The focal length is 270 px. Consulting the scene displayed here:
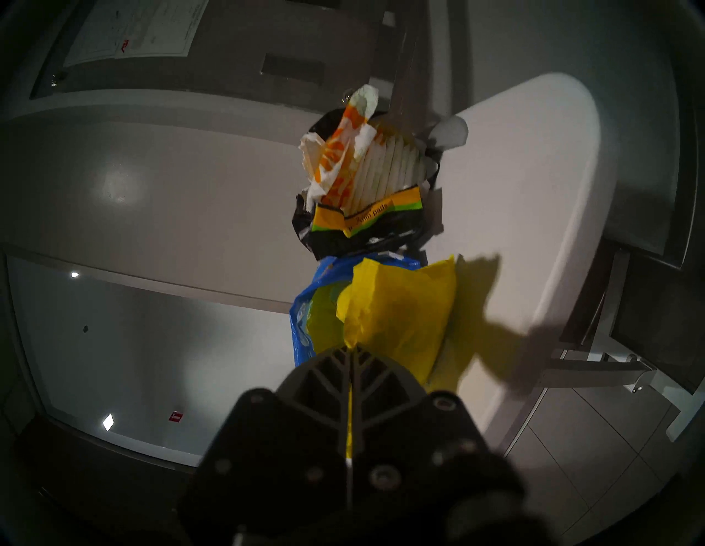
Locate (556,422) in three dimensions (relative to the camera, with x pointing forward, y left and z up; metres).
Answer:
(0.976, -0.874, -0.630)

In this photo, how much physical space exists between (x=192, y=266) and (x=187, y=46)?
0.575 metres

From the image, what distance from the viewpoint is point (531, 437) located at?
1087 mm

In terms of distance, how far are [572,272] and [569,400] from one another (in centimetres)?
127.7

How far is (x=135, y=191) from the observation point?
2.163 ft

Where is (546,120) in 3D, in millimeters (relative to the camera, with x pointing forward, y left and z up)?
(111, -93, 74)

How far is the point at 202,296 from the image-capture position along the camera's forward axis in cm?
76.3

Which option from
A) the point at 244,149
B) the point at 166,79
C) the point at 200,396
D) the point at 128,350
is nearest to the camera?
the point at 166,79

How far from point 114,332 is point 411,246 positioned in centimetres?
288.0

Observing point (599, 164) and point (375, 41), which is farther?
point (375, 41)

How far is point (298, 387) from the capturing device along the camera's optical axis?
0.088 m

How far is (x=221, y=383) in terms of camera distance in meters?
2.686

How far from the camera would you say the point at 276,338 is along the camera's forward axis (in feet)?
8.427

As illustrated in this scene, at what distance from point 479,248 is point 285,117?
344mm

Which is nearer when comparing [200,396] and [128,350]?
[128,350]

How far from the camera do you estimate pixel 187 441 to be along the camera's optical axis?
289.5 centimetres

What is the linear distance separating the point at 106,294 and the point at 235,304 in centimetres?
198.9

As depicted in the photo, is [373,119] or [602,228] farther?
[373,119]

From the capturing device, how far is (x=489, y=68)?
405mm

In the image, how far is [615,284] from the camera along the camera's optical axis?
32.69 inches

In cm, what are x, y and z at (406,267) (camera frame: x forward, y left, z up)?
(21.9, -4.5, 0.6)

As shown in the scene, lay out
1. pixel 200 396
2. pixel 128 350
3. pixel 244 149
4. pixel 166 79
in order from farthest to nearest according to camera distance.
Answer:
1. pixel 200 396
2. pixel 128 350
3. pixel 244 149
4. pixel 166 79

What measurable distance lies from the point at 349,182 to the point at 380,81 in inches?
10.42
